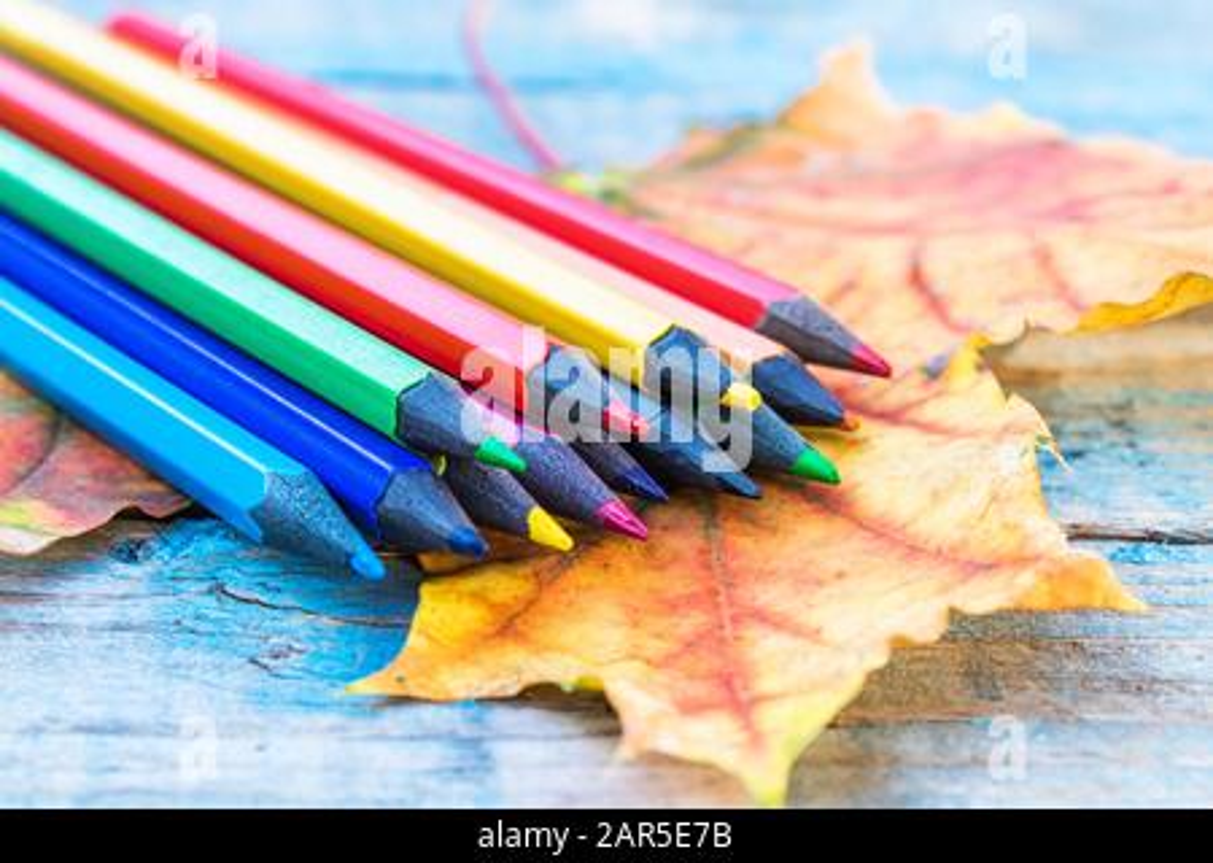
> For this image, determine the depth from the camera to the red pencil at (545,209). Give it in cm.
43.9 cm
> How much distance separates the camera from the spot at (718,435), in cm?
38.4 cm
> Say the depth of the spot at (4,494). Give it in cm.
38.9 cm
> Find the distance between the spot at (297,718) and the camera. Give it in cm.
35.5 cm
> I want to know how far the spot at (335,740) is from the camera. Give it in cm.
35.2 cm
